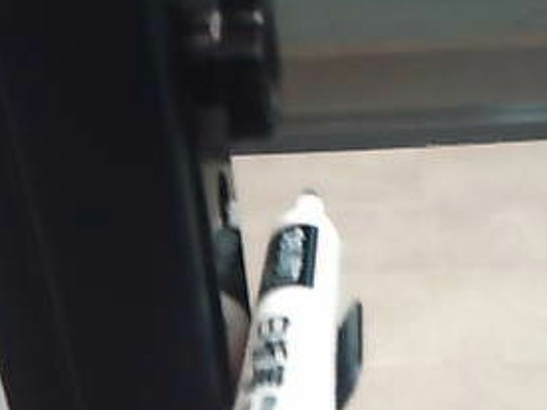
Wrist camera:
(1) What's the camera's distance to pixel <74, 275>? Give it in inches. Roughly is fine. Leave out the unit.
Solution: 5
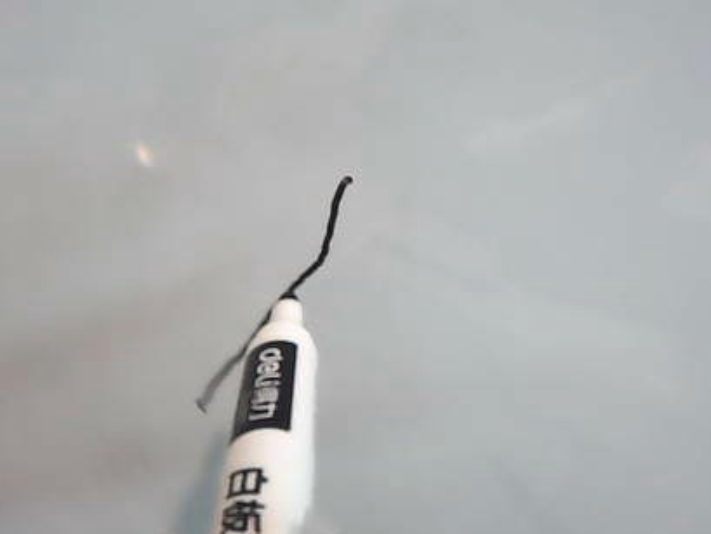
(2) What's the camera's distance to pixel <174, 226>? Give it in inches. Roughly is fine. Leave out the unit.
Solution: 11
